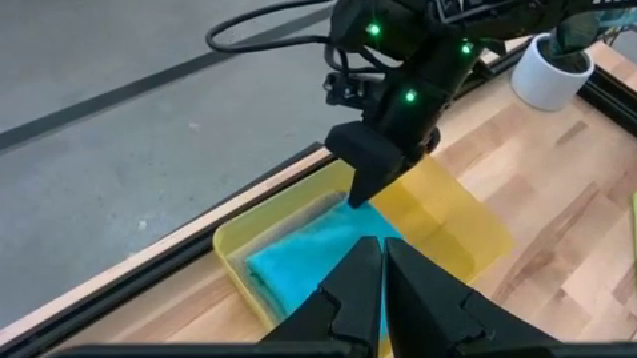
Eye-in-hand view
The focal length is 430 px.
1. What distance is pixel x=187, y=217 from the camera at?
140.6 centimetres
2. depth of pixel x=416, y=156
43.3 centimetres
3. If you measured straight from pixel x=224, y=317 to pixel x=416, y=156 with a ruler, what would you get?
24.8 centimetres
